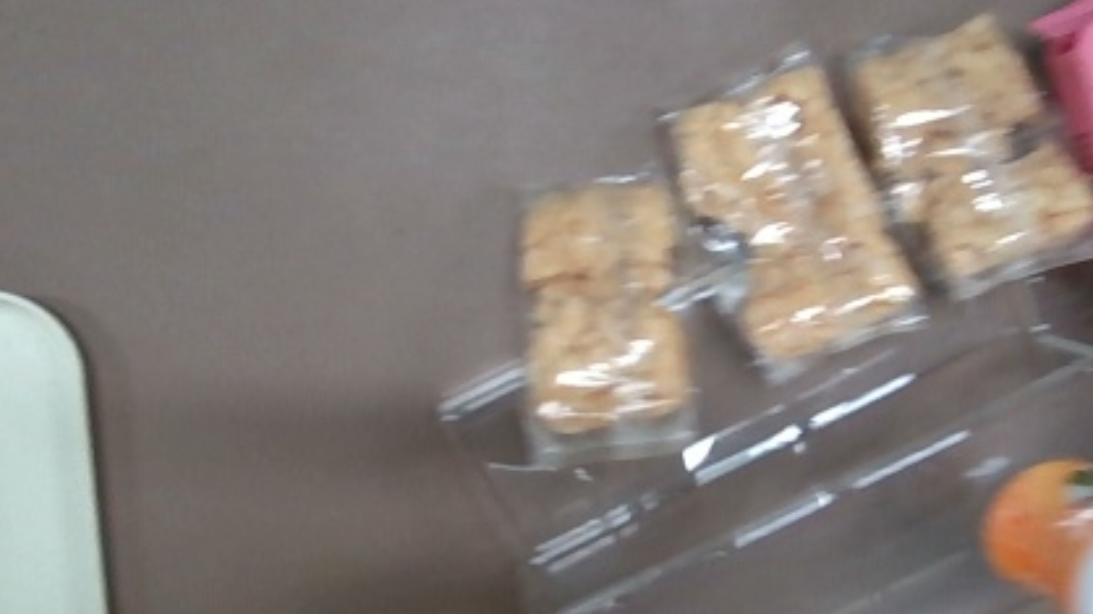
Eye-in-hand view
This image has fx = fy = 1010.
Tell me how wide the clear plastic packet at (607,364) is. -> 5.8 centimetres
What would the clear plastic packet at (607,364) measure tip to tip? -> 11.1 centimetres
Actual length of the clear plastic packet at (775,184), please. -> 11.4 centimetres
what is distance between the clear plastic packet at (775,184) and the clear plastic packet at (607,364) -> 9.7 centimetres
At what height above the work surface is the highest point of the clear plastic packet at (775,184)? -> 5.6 centimetres
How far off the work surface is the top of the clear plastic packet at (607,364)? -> 5.9 centimetres
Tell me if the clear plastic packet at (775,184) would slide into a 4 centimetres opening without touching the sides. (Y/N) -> N
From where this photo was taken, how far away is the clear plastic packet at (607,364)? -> 38.3 centimetres
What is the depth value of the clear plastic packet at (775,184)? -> 39.3 centimetres
